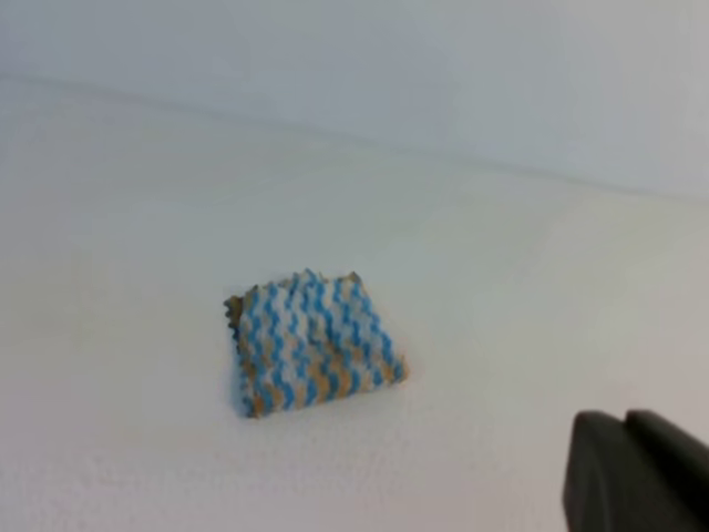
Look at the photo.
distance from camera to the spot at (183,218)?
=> Maybe 52.1 centimeters.
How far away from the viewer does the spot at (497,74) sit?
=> Looks like 56.3 centimeters.
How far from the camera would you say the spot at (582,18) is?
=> About 51.9 centimeters from the camera.
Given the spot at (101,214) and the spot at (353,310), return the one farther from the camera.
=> The spot at (101,214) is the more distant one.
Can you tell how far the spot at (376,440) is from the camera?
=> It's 39.2 centimeters away.
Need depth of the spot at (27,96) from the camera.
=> 62.7 centimeters.
